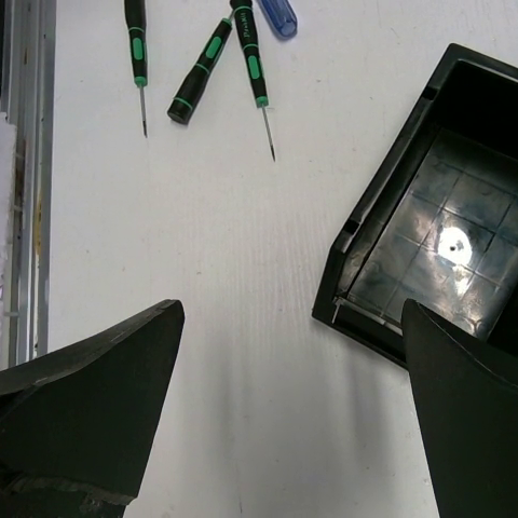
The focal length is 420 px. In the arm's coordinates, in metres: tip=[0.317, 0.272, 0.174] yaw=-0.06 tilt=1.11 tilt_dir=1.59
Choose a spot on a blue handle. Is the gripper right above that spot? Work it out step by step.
Blue handle: at (288, 31)
Where the gripper would land: (333, 335)
Gap right in the picture ~ -0.036 m
Gap up in the picture ~ 0.249 m
Picture right, in the arm's axes = (cos(yaw), sin(yaw)) = (cos(-0.06), sin(-0.06)) = (0.998, -0.060)
Picture up, in the arm's axes = (-sin(yaw), cos(yaw)) = (0.060, 0.998)
Move = gap right * picture right + gap up * picture up = -0.036 * (0.998, -0.060) + 0.249 * (0.060, 0.998) = (-0.021, 0.251) m
New position = tip + move = (0.317, 0.272) + (-0.021, 0.251) = (0.296, 0.523) m
Distance to move = sqrt((-0.021)**2 + 0.251**2) = 0.252 m
Lined up (within 0.02 m)? 0.252 >= 0.02, so no
